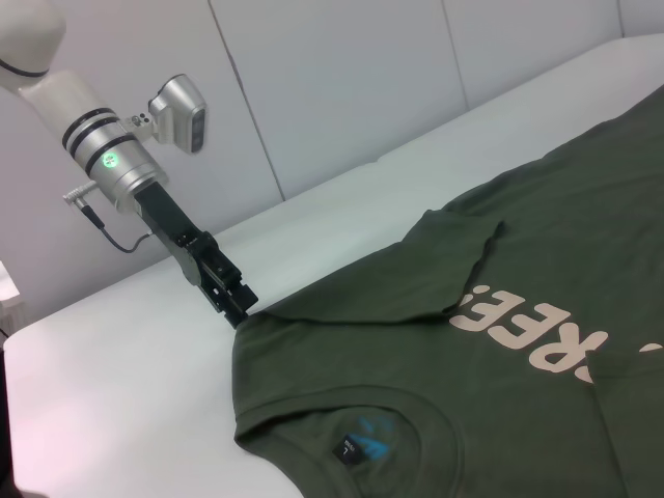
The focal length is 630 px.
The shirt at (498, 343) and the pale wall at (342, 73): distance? 67.8 centimetres
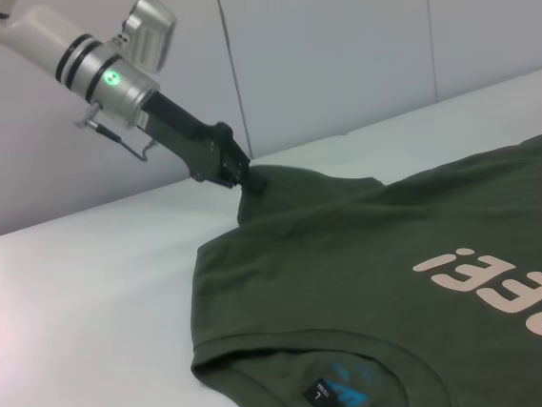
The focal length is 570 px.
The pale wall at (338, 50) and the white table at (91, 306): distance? 64.1 centimetres
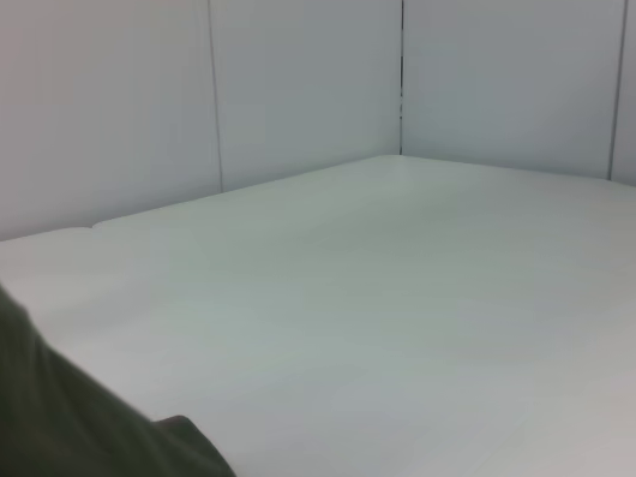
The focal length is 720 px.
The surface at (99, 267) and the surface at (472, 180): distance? 55.7 centimetres
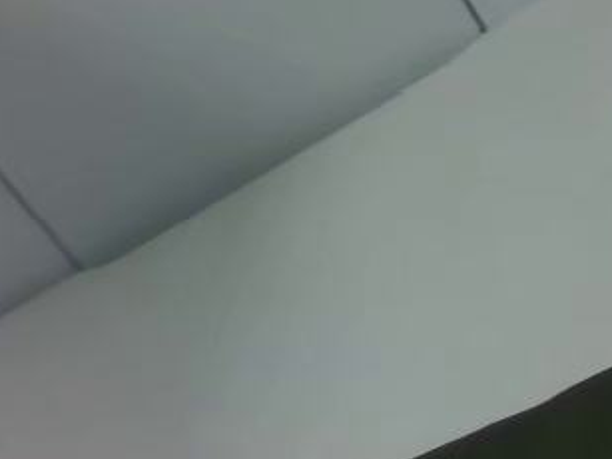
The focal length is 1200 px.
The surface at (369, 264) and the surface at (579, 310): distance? 18.3 centimetres
